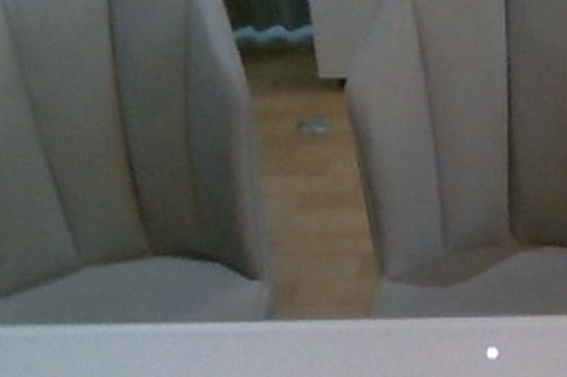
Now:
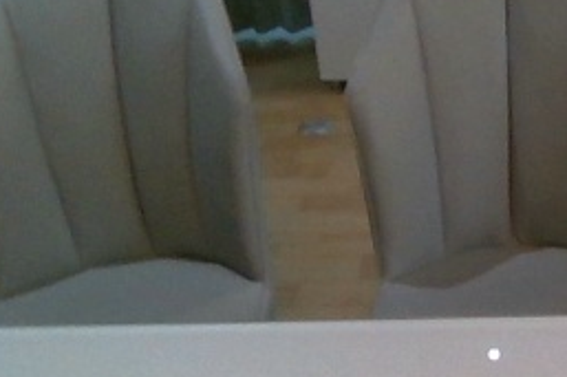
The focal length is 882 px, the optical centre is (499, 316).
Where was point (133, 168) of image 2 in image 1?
[131, 166]
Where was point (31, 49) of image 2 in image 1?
[30, 46]
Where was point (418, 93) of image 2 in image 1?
[417, 92]
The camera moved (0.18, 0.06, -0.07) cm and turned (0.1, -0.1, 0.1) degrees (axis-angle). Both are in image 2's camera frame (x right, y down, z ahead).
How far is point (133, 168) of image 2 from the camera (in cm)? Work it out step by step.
In image 1: (131, 166)
Lens distortion: small
With the camera's turn undone = (131, 166) rotated by (-0.1, 0.1, -0.1) degrees = (133, 168)
Disparity in x = 133 - 133 = 0 px, too small to triangulate
Depth: about 129.6 cm
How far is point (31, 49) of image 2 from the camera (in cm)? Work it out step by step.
In image 1: (30, 46)
Lens distortion: small
With the camera's turn undone = (30, 46) rotated by (-0.1, 0.1, -0.1) degrees = (32, 49)
Disparity in x = 32 - 31 = 1 px, too small to triangulate
Depth: about 119.1 cm
